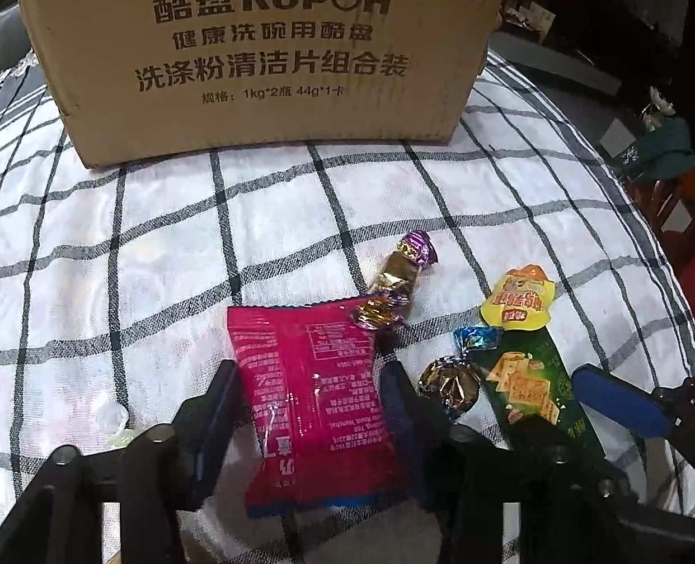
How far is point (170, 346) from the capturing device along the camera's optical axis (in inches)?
4.87

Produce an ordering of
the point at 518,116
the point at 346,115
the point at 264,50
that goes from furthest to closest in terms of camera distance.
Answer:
the point at 518,116 → the point at 346,115 → the point at 264,50

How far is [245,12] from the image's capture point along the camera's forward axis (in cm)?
10.7

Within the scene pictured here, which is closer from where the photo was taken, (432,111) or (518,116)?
(432,111)

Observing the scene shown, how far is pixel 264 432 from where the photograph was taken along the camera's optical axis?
94mm

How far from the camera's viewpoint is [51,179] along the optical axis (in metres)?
0.155

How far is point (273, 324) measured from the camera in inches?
4.58

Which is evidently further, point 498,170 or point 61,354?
point 498,170

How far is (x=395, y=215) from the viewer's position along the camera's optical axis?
0.567 feet

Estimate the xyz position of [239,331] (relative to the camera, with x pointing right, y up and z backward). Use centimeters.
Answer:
(-3.7, -1.7, -11.4)

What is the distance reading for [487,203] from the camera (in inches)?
7.46

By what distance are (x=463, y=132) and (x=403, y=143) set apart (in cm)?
5.6

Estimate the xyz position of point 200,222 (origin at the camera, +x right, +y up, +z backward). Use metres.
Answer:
(-0.071, 0.029, -0.154)

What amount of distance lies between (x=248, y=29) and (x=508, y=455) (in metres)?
0.180

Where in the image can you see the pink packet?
[315,405]

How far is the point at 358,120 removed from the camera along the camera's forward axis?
177mm

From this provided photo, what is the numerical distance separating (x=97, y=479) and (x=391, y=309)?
0.112 meters

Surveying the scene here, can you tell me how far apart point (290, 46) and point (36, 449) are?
0.213 m
